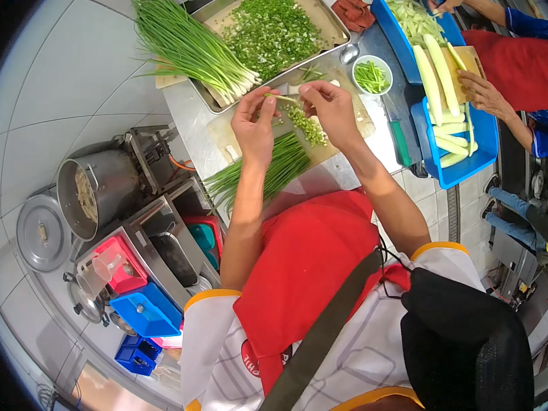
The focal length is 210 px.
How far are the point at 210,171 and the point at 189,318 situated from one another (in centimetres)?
35.1

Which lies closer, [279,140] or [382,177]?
[382,177]

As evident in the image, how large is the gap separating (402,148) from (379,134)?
0.07m

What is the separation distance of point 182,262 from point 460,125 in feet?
4.12

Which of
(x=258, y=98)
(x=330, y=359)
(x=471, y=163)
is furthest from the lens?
(x=471, y=163)

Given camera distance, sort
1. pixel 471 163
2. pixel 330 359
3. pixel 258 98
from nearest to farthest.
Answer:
pixel 330 359 → pixel 258 98 → pixel 471 163

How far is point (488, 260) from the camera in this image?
62.02 inches

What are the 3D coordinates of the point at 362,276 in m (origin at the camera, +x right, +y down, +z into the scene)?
(0.129, 0.105, 0.280)

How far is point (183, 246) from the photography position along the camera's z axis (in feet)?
3.04

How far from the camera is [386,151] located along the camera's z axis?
46.6 centimetres

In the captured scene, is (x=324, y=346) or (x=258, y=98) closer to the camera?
(x=324, y=346)

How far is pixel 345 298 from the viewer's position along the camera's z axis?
0.23 metres

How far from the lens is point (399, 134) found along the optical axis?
0.44 metres

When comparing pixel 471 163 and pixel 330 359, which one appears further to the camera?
pixel 471 163

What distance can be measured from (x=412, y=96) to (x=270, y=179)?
43.5cm

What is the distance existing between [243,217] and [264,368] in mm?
237

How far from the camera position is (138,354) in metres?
0.68

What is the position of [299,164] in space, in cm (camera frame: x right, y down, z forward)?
(5.8, -9.4, 47.3)

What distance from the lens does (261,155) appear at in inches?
12.58

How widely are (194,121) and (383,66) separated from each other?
47.4 centimetres

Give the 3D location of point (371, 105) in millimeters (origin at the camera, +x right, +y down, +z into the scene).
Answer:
(229, -243, 430)

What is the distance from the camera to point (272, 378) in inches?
6.16

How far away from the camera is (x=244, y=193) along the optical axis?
1.123ft
